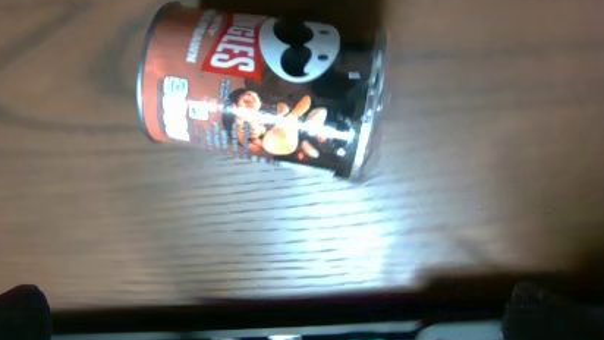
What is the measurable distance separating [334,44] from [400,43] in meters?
0.06

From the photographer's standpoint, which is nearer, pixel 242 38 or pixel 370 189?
pixel 242 38

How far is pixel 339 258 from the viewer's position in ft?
0.96

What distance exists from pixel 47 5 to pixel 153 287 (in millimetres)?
190

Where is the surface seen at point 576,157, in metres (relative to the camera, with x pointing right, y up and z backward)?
(0.141, 0.007, -0.254)

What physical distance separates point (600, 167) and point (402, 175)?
0.10 m

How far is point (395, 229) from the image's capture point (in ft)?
0.92

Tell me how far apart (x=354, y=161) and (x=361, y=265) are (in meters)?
0.11

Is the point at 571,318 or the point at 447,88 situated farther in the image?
the point at 447,88

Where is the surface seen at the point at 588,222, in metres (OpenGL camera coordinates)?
(0.153, -0.028, -0.266)

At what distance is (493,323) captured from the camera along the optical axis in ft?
0.85

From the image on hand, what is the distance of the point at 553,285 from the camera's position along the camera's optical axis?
28.1 cm

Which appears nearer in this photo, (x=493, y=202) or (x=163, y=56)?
(x=163, y=56)

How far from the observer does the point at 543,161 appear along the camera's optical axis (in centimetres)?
25.7

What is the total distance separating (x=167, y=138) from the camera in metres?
0.21

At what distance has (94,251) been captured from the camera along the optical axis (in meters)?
0.32

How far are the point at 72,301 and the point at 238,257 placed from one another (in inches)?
5.23

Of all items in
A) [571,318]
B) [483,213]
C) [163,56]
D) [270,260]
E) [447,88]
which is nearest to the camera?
[571,318]

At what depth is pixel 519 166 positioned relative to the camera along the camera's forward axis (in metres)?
0.26

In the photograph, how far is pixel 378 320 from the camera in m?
0.29

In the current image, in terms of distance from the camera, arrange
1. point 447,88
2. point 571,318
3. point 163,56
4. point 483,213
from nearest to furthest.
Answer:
point 571,318 → point 163,56 → point 447,88 → point 483,213

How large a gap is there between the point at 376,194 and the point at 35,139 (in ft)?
0.70

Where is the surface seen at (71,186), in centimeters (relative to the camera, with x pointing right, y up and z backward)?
(-15.0, -1.1, -29.9)
